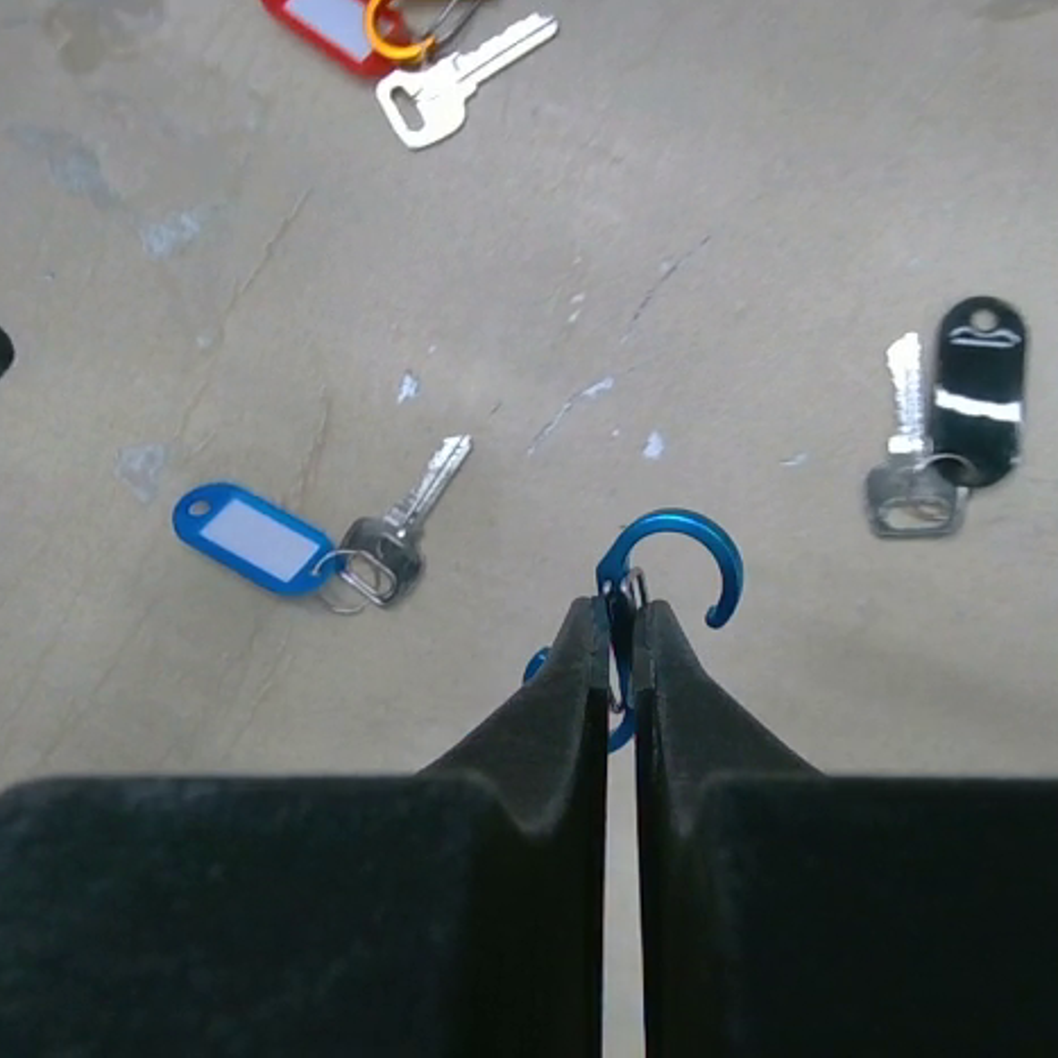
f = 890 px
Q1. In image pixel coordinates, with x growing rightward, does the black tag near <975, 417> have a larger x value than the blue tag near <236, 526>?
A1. Yes.

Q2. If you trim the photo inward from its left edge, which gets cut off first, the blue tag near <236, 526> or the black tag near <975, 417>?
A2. The blue tag.

